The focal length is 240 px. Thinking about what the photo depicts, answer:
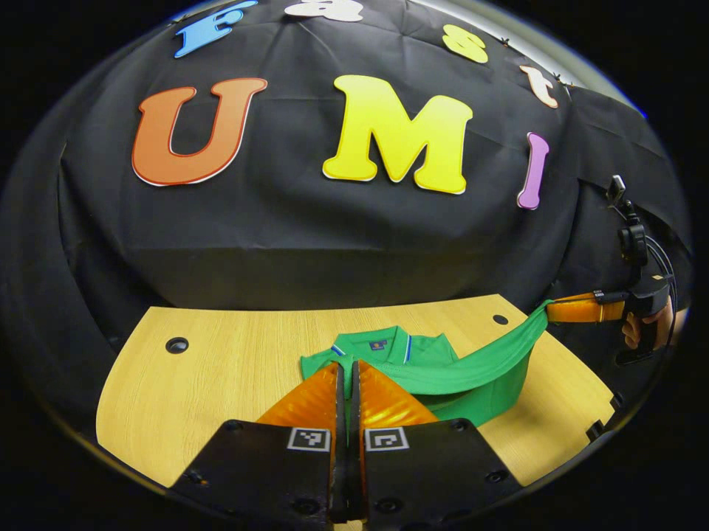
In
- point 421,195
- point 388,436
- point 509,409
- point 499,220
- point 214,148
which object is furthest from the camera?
point 499,220

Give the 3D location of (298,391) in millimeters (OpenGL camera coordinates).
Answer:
(-28, -73, -101)

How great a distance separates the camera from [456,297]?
64.9 cm

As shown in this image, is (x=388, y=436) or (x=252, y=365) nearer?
(x=388, y=436)

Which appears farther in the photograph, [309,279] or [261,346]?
[309,279]

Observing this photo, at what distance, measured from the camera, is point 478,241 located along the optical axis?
1.849 feet

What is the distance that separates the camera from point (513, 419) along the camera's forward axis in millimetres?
249

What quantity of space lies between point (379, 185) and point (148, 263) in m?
0.542

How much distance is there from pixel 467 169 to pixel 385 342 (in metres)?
0.482

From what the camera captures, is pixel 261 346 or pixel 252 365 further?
pixel 261 346

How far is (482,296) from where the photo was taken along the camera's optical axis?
0.659 meters

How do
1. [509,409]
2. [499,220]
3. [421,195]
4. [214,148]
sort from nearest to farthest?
[509,409], [214,148], [421,195], [499,220]

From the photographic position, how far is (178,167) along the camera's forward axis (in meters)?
0.325

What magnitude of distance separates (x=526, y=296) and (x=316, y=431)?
3.196 feet

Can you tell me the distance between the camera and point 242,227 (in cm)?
41.5

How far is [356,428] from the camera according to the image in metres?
0.073

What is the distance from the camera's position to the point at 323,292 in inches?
20.75

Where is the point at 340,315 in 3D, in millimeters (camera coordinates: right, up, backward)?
(-33, -132, -539)

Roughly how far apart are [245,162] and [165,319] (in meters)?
0.437

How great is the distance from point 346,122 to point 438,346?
538 millimetres

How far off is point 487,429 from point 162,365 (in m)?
0.578

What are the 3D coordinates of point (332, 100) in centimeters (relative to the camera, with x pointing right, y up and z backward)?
(-4.1, 36.3, -35.1)

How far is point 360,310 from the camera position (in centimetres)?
56.3
